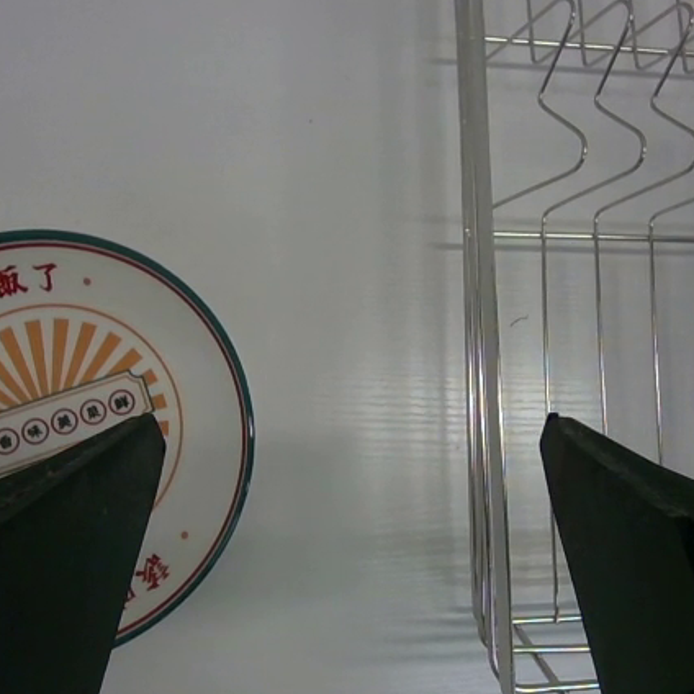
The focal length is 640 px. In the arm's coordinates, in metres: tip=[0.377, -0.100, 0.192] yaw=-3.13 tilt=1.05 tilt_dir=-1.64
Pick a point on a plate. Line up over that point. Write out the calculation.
Plate: at (13, 344)
Where the gripper would land: (311, 448)
Offset right in the image ≈ -0.144 m
Offset up in the image ≈ 0.049 m
Image right, in the arm's axes = (cos(yaw), sin(yaw)) = (cos(-3.13), sin(-3.13)) = (-1.000, -0.012)
Image up, in the arm's axes = (-sin(yaw), cos(yaw)) = (0.012, -1.000)
Move = offset right × image right + offset up × image up = -0.144 × (-1.000, -0.012) + 0.049 × (0.012, -1.000) = (0.145, -0.047) m
Goal = tip + move = (0.377, -0.100) + (0.145, -0.047) = (0.522, -0.147) m
Distance to move = √(0.145² + (-0.047)²) = 0.152 m
Lined up before the move (within 0.02 m)? 0.152 ≥ 0.02, so no
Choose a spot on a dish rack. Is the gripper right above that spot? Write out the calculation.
Dish rack: at (678, 193)
Where the gripper would land: (311, 448)
Offset right in the image ≈ 0.211 m
Offset up in the image ≈ 0.146 m
Image right, in the arm's axes = (cos(yaw), sin(yaw)) = (cos(-3.13), sin(-3.13)) = (-1.000, -0.012)
Image up, in the arm's axes = (-sin(yaw), cos(yaw)) = (0.012, -1.000)
Move = offset right × image right + offset up × image up = 0.211 × (-1.000, -0.012) + 0.146 × (0.012, -1.000) = (-0.209, -0.149) m
Goal = tip + move = (0.377, -0.100) + (-0.209, -0.149) = (0.168, -0.249) m
Distance to move = √((-0.209)² + (-0.149)²) = 0.257 m
Lined up (within 0.02 m)? 0.257 ≥ 0.02, so no
